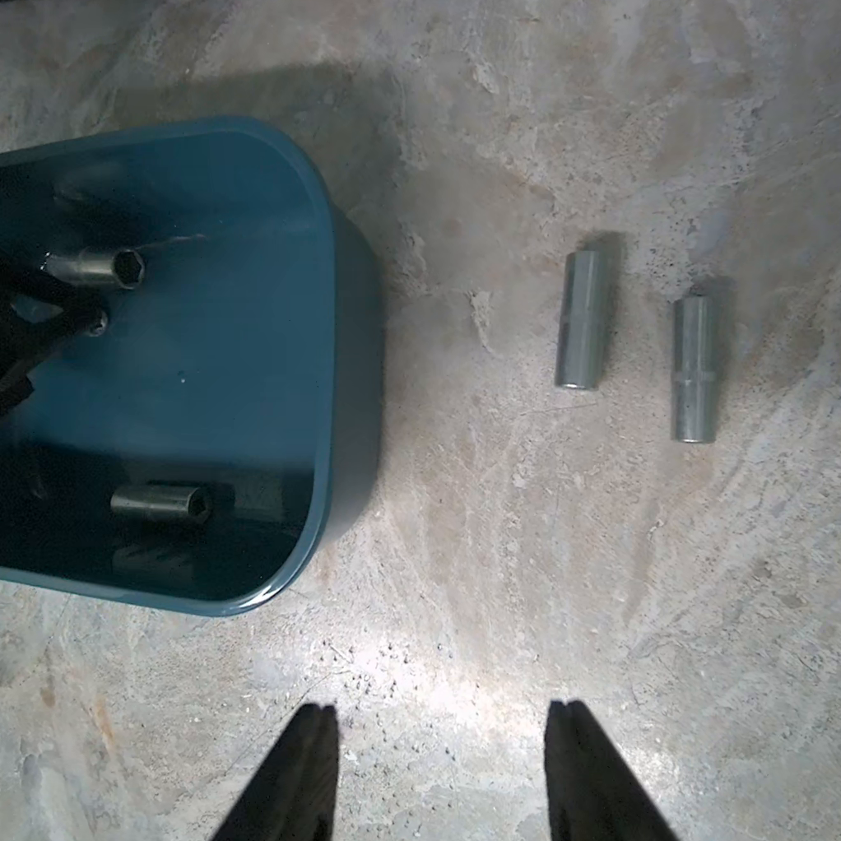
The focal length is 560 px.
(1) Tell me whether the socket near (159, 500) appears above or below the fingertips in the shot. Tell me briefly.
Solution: In the shot, the socket near (159, 500) is above the fingertips.
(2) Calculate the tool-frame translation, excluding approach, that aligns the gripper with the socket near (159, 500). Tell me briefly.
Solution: It's 127 millimetres to the left and 60 millimetres down.
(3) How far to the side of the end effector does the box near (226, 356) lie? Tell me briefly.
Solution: I'd say 98 millimetres to the left.
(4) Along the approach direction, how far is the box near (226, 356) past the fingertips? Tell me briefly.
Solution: About 183 millimetres along the axis.
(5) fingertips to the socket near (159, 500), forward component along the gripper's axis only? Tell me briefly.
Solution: Still 150 millimetres.
